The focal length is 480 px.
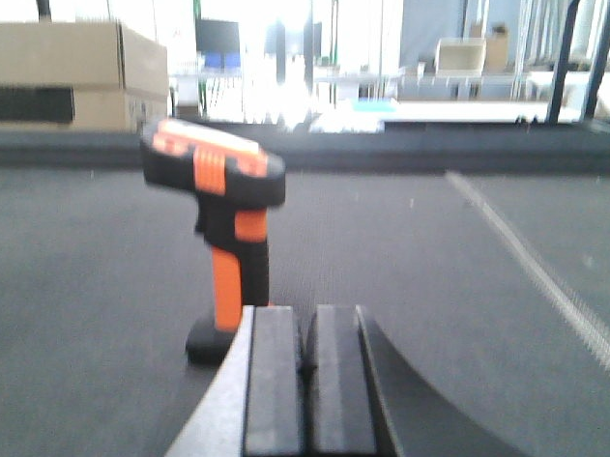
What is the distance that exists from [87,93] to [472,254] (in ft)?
2.781

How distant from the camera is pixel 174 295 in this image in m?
0.501

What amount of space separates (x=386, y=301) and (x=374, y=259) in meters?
0.104

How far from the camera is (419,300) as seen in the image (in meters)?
0.485

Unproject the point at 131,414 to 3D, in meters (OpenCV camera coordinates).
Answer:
(-0.119, 0.128, 0.338)

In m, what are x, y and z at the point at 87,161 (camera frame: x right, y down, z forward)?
(-0.468, -0.144, 1.038)

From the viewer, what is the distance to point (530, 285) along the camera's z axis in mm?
513

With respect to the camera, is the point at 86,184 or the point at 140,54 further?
the point at 140,54

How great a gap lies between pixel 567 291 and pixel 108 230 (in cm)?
58.2

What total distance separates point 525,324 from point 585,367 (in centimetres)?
6.7

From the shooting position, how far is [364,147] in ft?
3.189

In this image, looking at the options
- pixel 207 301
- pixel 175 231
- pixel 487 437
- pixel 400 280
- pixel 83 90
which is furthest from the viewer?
pixel 83 90

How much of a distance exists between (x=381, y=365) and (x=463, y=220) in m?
0.646

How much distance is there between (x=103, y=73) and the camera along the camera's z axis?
995 mm

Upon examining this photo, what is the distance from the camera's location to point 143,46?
3.557ft

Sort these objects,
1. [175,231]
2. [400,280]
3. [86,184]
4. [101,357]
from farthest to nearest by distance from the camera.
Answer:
[86,184]
[175,231]
[400,280]
[101,357]

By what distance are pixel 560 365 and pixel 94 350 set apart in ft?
1.239

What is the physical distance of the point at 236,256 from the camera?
0.362 meters

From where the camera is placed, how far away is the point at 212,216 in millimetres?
350

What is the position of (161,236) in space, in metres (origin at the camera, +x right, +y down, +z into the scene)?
(-0.195, 0.011, 0.659)

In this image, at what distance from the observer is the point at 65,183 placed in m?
0.927

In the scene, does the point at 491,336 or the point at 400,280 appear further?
the point at 400,280

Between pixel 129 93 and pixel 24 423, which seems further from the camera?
pixel 129 93
